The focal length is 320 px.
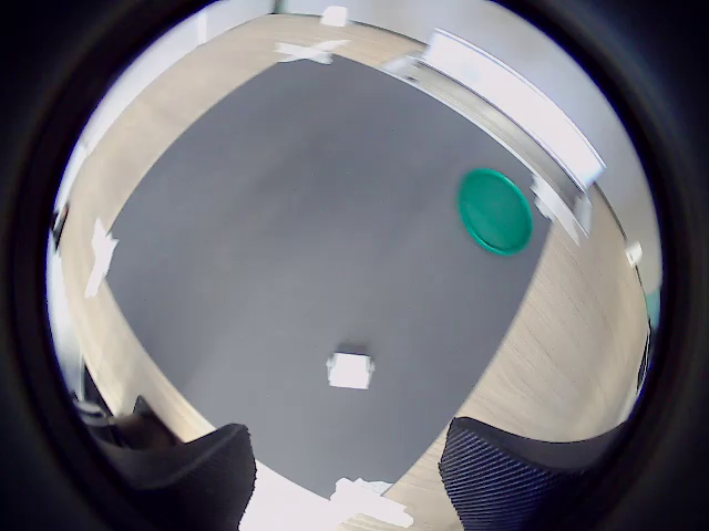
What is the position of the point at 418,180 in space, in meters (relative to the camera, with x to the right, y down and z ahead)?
(0.052, -0.081, 0.259)

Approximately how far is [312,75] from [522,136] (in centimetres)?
28.9

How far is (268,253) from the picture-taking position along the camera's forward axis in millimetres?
233

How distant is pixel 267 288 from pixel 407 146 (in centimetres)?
17.6

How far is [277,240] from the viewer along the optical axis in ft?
0.773

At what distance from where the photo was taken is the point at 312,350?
0.721 ft

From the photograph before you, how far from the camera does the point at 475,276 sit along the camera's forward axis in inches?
9.62

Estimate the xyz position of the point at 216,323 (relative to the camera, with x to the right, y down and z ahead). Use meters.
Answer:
(-0.108, 0.038, 0.216)

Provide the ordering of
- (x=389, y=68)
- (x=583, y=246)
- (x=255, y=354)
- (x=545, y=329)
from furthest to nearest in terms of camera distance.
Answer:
(x=389, y=68)
(x=583, y=246)
(x=545, y=329)
(x=255, y=354)

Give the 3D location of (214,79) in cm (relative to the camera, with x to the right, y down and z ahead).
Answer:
(-20.0, -27.4, 28.3)

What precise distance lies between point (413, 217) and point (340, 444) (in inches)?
7.53

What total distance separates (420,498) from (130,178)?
46.4cm

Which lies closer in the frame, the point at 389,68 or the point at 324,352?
the point at 324,352

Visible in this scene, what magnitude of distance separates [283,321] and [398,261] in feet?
0.319

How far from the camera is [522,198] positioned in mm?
262

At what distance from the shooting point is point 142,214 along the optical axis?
23.0cm

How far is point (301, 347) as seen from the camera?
0.219 meters

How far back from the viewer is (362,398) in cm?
21.5

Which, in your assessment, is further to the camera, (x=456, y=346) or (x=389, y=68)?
(x=389, y=68)

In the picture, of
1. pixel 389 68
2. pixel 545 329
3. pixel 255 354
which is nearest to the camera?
pixel 255 354

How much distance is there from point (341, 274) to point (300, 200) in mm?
69

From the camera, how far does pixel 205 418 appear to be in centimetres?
19.5
